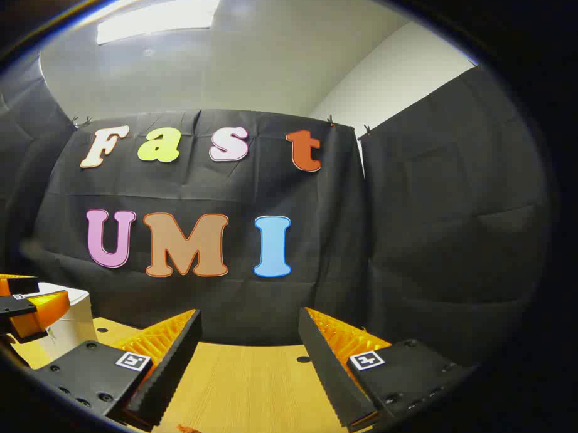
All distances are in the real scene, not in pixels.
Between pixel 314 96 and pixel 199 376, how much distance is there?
8.781ft

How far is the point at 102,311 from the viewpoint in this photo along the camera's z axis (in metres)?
0.56

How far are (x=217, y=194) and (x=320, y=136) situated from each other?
0.71 metres

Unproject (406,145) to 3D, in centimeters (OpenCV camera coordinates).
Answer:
(60.2, -40.9, 85.7)

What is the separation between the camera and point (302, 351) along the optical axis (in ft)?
2.14

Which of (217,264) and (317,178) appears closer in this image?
(217,264)

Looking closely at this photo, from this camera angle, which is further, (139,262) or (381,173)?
(381,173)

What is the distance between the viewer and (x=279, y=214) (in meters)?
0.90

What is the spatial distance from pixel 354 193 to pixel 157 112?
1.29m

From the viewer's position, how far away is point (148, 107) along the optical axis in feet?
5.28

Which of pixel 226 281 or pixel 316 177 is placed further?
pixel 316 177

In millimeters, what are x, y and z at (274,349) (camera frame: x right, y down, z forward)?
(-28, 598, 668)

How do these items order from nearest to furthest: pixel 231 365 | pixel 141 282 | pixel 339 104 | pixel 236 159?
pixel 231 365
pixel 141 282
pixel 236 159
pixel 339 104

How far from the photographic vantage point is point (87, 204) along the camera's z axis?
0.69 meters

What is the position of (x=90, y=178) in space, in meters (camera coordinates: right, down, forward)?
(-1.076, -0.290, 0.734)

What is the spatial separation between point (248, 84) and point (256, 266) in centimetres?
204.6

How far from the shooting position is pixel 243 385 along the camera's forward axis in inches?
15.07

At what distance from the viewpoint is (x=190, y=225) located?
797 millimetres

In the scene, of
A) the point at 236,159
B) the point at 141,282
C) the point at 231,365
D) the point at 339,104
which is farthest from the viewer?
the point at 339,104

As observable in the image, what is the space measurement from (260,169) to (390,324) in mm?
991

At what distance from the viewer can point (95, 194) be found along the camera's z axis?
0.72 meters

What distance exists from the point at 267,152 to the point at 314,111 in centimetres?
160.7

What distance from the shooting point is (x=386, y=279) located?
797 millimetres
